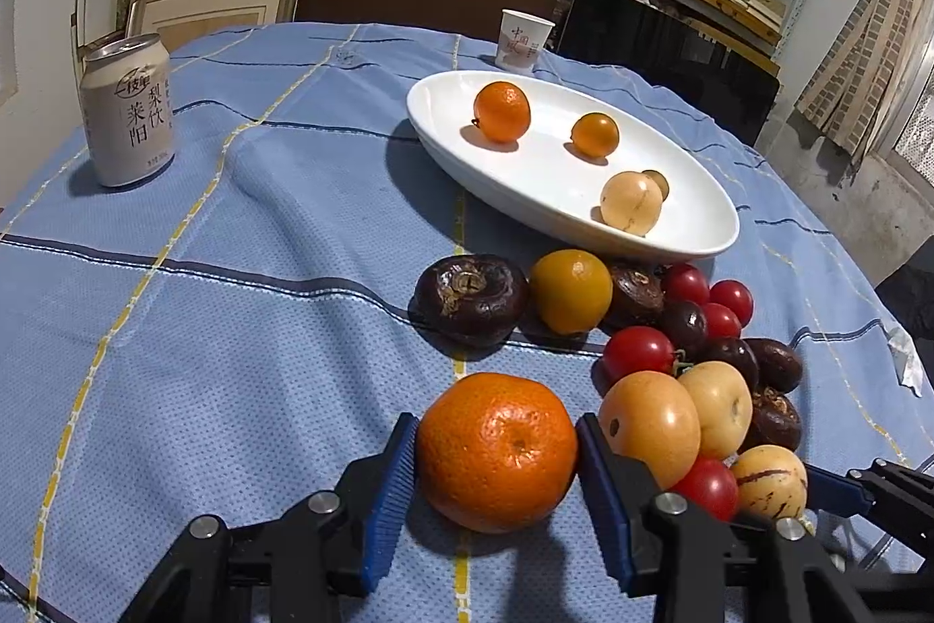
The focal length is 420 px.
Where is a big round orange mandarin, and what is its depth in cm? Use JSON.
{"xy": [497, 452], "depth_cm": 9.8}
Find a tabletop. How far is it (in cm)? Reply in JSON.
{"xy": [166, 350], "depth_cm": 12.3}
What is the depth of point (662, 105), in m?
0.589
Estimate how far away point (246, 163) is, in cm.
19.8
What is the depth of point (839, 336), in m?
0.273
